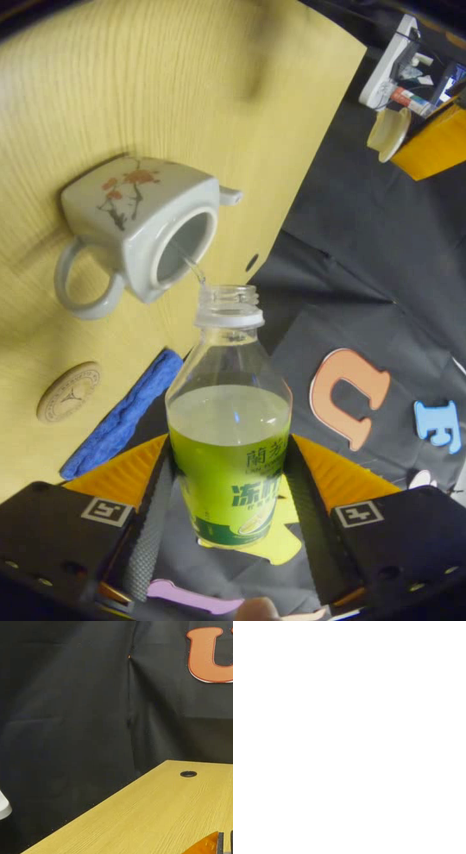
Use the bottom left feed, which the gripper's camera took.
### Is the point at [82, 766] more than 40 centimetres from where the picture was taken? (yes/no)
Yes

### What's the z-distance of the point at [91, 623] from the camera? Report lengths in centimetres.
79.3

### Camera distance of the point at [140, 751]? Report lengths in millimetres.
938

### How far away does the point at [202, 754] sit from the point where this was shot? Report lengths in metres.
0.759

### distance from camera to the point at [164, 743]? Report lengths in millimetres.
881

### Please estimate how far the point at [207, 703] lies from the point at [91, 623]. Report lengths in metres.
0.659

